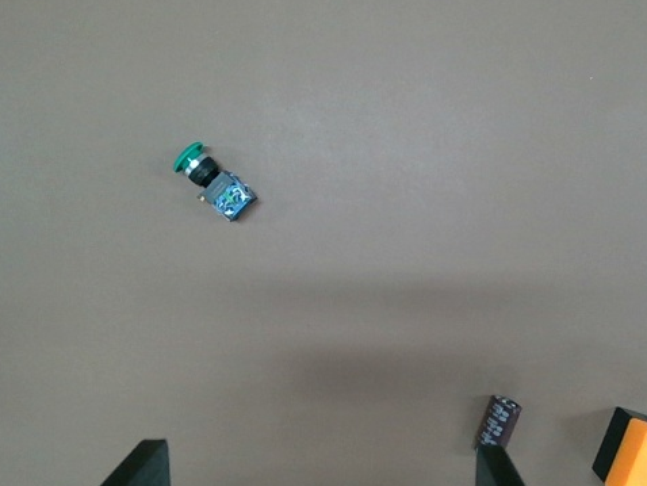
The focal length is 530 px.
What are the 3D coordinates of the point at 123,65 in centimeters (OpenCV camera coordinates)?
(-19.8, -17.6, 54.3)

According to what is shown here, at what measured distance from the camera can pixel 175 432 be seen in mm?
567

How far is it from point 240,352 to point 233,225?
134 millimetres

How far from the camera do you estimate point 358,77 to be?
52.5 cm

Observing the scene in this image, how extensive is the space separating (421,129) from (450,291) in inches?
6.59

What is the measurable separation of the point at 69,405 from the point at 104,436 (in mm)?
50

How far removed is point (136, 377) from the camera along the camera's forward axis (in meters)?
0.566

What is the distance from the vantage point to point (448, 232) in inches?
20.82

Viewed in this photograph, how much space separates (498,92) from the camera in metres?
0.515

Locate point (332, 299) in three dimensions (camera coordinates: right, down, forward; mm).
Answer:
(10, 59, 543)

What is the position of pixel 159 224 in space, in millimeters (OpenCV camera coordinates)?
(-168, -19, 552)

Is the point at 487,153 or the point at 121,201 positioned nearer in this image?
the point at 487,153

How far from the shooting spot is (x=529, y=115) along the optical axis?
20.24 inches

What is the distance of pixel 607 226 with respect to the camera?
20.30 inches

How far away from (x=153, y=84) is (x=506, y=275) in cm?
40.6

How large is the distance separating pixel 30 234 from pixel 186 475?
0.303m

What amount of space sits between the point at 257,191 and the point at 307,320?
0.142 meters

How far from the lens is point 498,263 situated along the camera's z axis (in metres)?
0.527

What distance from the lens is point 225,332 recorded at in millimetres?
555
